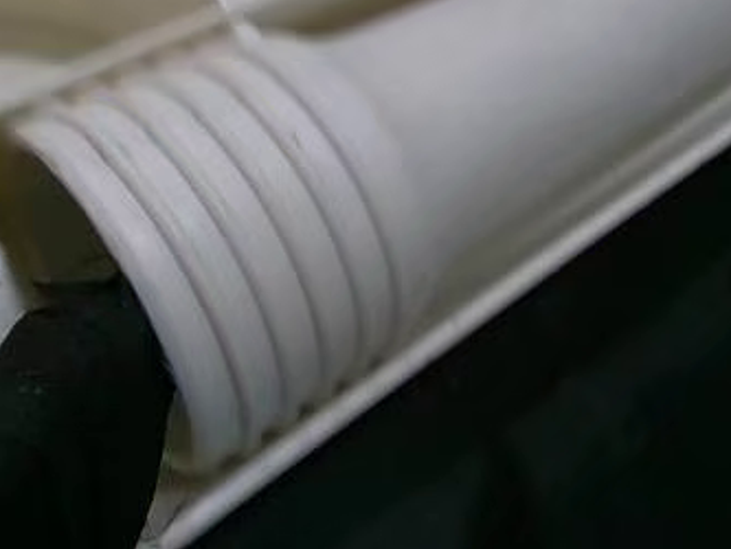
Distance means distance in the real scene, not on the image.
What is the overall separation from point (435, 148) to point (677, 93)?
0.06 meters

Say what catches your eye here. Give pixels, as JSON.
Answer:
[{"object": "loose leg", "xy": [578, 157]}]

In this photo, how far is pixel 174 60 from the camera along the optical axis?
0.320 ft

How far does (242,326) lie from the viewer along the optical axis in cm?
8.5

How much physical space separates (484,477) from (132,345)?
0.10 m

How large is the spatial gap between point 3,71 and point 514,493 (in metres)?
0.11

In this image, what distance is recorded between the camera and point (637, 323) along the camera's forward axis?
0.584 ft

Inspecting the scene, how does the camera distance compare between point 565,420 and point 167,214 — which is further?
point 565,420

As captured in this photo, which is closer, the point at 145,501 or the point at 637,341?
the point at 145,501

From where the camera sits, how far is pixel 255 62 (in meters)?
0.10

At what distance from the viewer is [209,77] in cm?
9.5

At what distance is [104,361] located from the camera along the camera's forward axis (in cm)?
7.7

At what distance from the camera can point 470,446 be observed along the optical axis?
16.2 centimetres

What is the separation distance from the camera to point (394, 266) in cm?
9.8

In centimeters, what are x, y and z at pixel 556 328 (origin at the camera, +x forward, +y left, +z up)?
(17.2, -3.7, -1.0)

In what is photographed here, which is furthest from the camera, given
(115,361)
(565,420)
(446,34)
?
(565,420)

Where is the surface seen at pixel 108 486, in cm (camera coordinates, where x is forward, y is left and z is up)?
(7.8, 2.2, -1.8)

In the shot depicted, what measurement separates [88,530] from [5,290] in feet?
0.10
